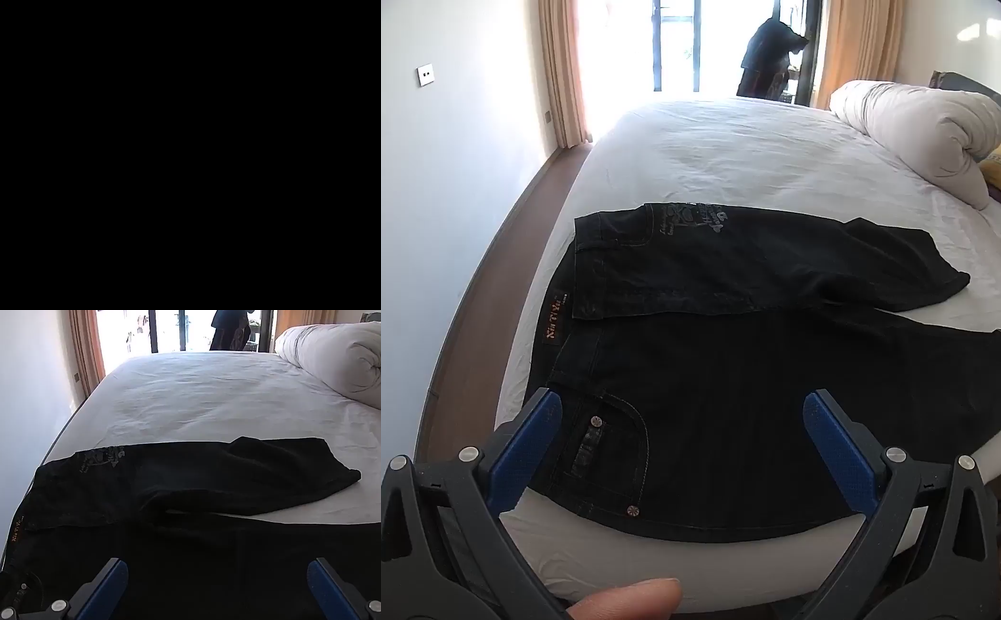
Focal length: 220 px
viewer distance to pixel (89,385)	2.19 m
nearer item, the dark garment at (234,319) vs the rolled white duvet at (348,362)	the rolled white duvet
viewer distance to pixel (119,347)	2.44 m
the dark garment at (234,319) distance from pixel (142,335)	1.25 m
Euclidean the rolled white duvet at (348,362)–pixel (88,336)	2.25 m
